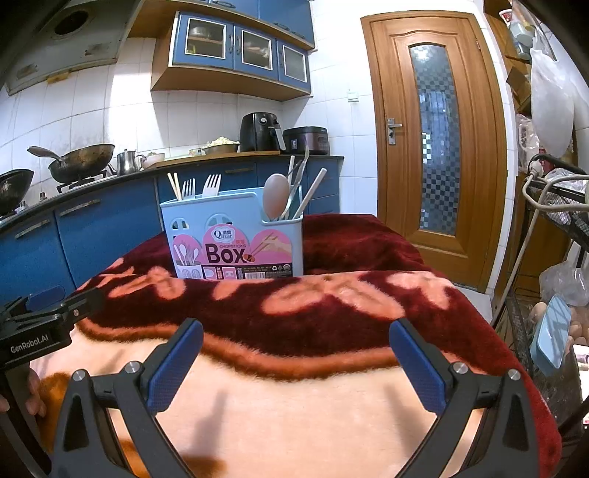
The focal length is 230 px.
How wide is the spoon at column 277, row 188 where the fingers would close on it, in cm? around 2.7 cm
Find the distance between the metal fork at column 211, row 186 and the camera. (in cm) around 31.0 cm
the light-blue utensil box at column 224, row 236 or the spoon at column 277, row 188 nearer to camera the spoon
